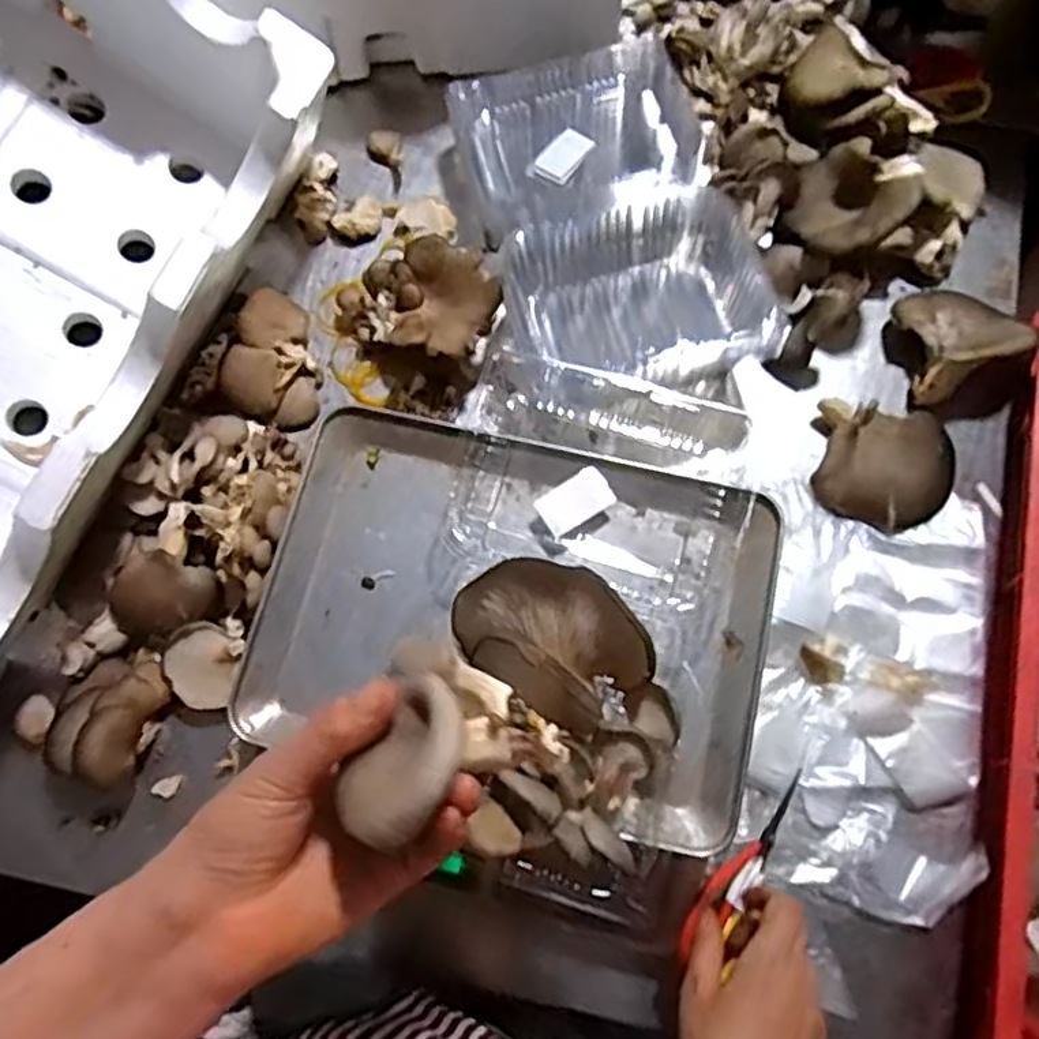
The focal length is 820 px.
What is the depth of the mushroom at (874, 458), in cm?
64.6
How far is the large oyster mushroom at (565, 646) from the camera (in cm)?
48.0
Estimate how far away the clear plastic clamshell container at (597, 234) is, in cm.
67.9
